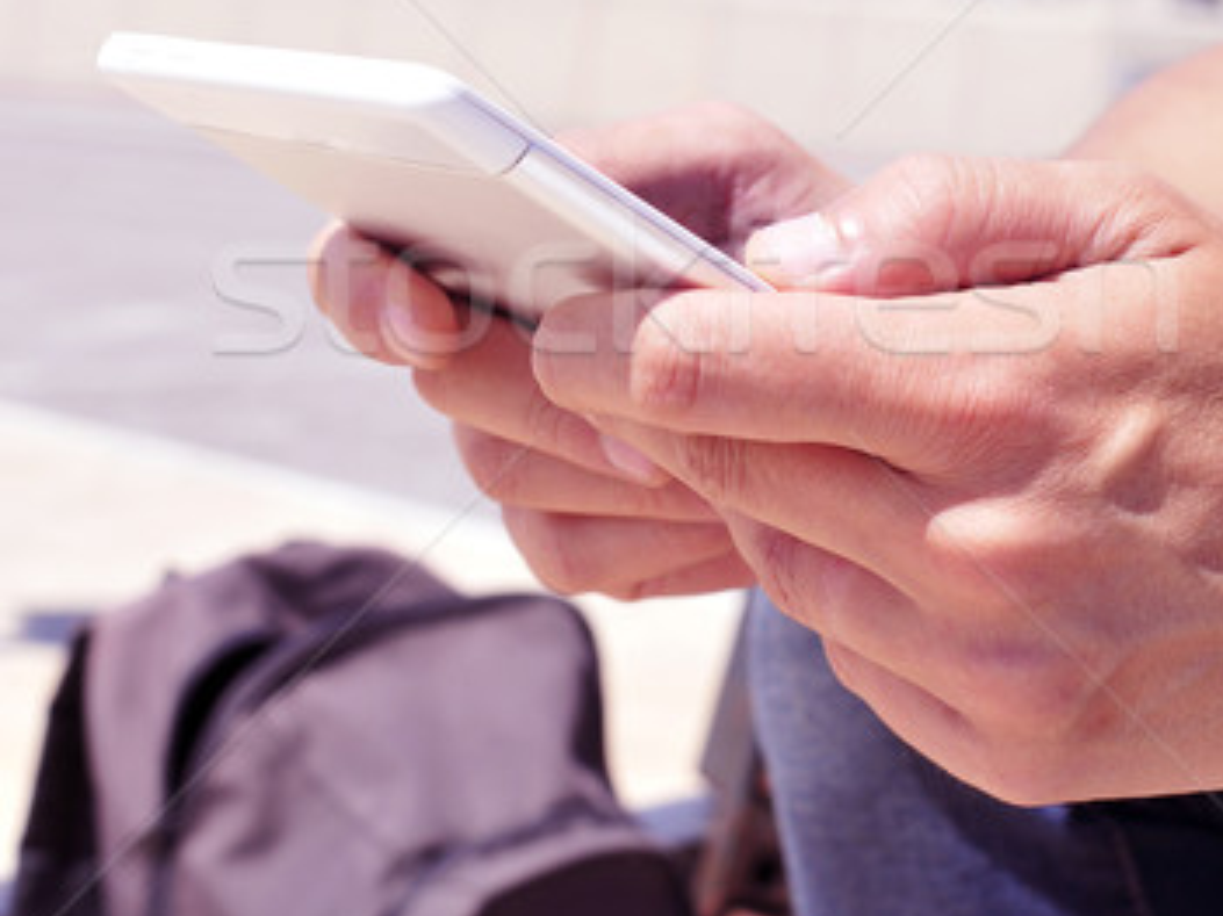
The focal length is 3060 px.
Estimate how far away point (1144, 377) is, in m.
0.554
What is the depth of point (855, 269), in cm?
57.7
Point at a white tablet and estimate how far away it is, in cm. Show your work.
Location: (419, 168)
Opposite edges: (106, 43), (761, 287)
Apparent span = sqrt((761 - 106)^2 + (287 - 43)^2) = 699 px
True span ≈ 13.0 cm
Depth = focal length * true span / apparent span = 3060 * 13.0 / 699 = 56.9 cm
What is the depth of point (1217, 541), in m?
0.566
